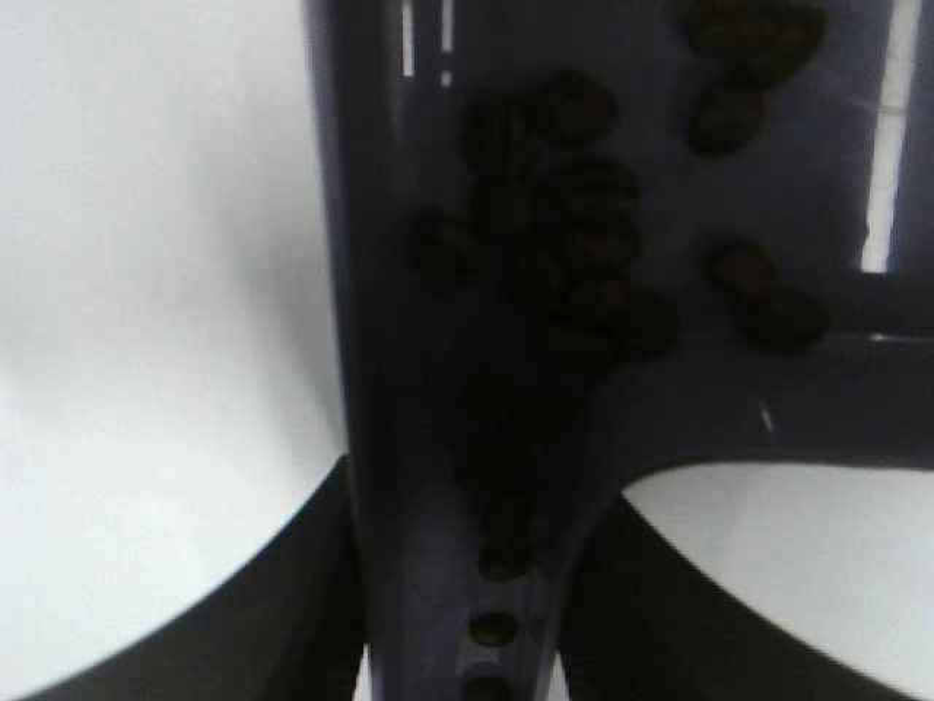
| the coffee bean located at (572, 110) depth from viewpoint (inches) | 3.7 |
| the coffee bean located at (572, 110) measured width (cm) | 1.0 |
